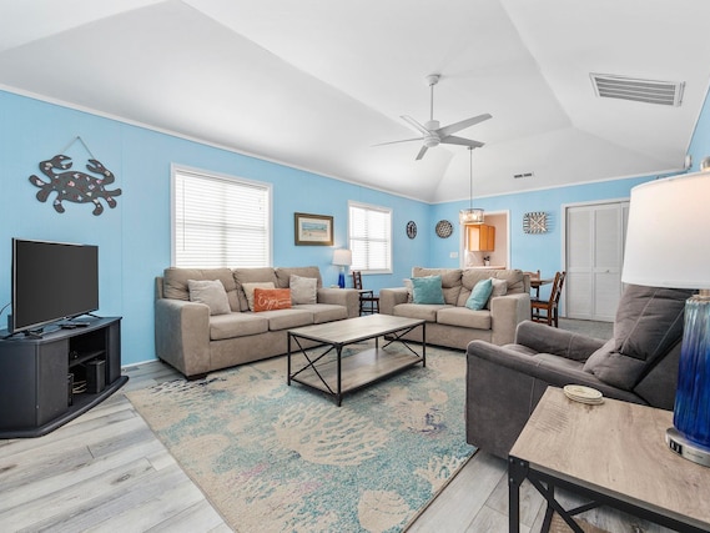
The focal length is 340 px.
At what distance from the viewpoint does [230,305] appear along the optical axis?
392cm

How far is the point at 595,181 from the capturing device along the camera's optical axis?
6212 millimetres

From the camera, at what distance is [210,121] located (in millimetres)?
3757

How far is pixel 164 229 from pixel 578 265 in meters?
6.79

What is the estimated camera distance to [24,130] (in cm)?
279

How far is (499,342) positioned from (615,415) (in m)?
2.74

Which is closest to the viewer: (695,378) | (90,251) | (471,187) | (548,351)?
(695,378)

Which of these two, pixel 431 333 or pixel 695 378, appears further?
pixel 431 333

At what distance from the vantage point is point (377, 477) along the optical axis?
1.69 meters

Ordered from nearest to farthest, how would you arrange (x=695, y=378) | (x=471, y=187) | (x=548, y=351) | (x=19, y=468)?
1. (x=695, y=378)
2. (x=19, y=468)
3. (x=548, y=351)
4. (x=471, y=187)

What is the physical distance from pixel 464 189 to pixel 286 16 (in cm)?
561

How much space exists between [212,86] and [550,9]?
293 centimetres

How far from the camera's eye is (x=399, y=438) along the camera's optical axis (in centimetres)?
206

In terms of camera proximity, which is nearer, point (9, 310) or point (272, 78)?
point (9, 310)

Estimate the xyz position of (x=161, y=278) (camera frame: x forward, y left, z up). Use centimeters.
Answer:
(363, 213, -14)

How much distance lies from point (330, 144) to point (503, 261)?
5.86 meters

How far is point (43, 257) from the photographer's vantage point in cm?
228

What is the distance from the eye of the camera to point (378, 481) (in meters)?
1.67

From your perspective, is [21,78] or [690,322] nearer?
[690,322]

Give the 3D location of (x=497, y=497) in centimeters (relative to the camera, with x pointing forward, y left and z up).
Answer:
(157, -64, -104)

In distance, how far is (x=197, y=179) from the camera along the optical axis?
4.06 metres

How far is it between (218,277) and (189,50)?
2288 mm

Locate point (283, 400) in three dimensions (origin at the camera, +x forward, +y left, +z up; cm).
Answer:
(260, 55, -103)
